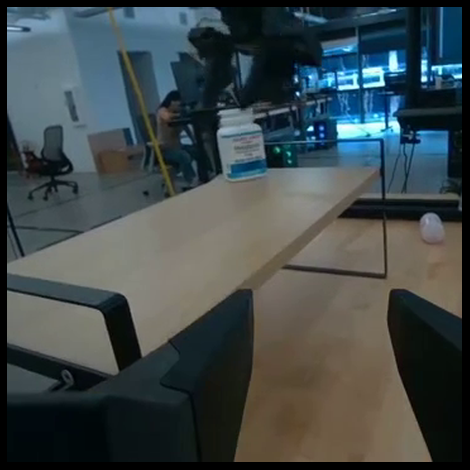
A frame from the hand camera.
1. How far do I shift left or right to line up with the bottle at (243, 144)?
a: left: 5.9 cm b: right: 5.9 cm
a
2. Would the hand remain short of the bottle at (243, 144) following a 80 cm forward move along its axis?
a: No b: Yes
a
